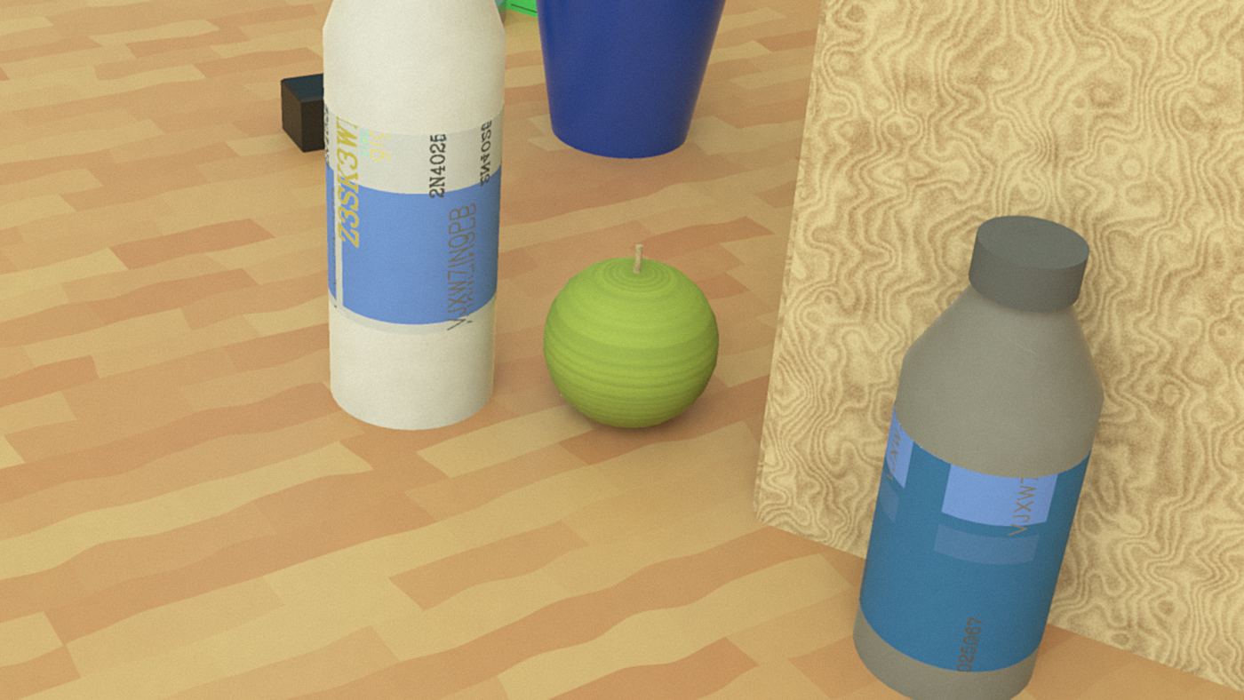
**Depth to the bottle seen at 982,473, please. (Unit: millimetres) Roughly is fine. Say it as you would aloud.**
four hundred sixty-eight millimetres

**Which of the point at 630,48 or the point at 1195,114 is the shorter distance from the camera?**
the point at 1195,114

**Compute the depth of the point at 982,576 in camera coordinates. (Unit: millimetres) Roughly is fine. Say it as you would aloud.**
four hundred eighty-five millimetres

